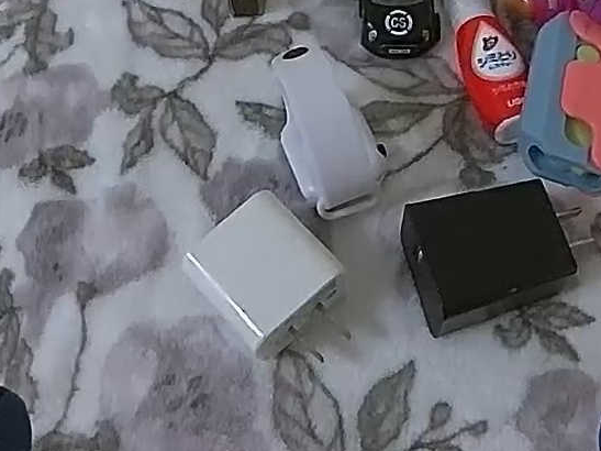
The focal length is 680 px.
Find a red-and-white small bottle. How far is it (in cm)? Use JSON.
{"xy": [493, 75], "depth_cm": 26.2}
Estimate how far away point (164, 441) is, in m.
0.227
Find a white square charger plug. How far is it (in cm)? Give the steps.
Position in the image: (268, 281)
Edge pixels: (220, 222), (305, 318)
Span in the image = √((305 − 220)² + (318 − 222)²) = 128 px
Actual span ≈ 4.5 cm
Distance from the camera = focal length × actual span ÷ span in the image = 680 × 4.5 ÷ 128 = 23.9 cm
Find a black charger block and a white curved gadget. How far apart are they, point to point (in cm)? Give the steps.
Black charger block: at (488, 253), depth ≈ 21.9 cm
White curved gadget: at (329, 135), depth ≈ 22.9 cm
Gap across the image ≈ 6.6 cm
Depth gap = 22.9 − 21.9 = 1.0 cm
Straight-line distance = √(gap across the image² + depth gap²) = √(6.6² + 1.0²) = 6.7 cm
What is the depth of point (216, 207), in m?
0.267
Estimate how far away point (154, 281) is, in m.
0.255
